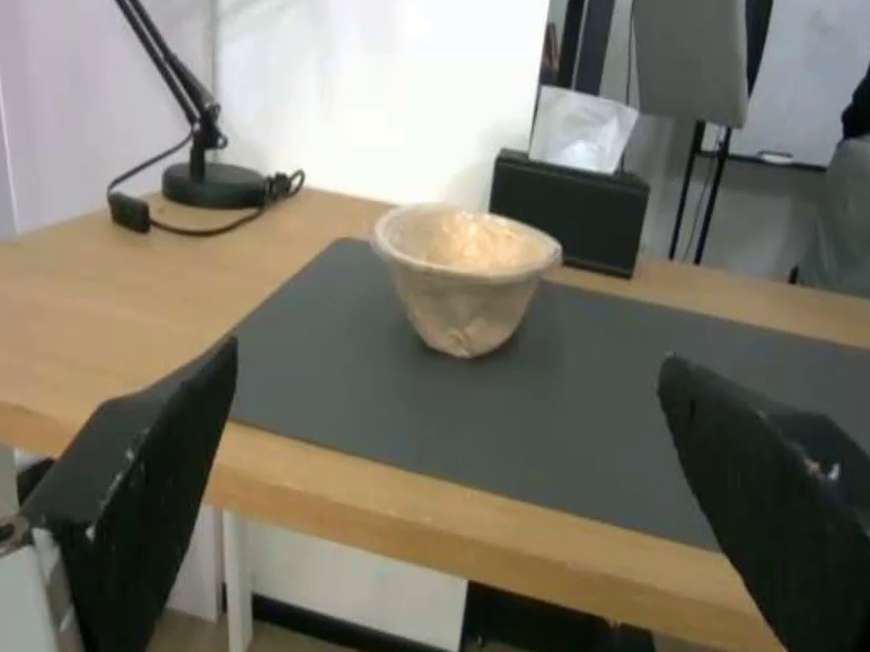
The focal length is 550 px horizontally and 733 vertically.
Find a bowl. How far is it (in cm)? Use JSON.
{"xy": [464, 273], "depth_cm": 38.6}
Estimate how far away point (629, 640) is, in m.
1.341
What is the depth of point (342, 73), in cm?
89.0
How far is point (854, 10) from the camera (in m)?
2.188
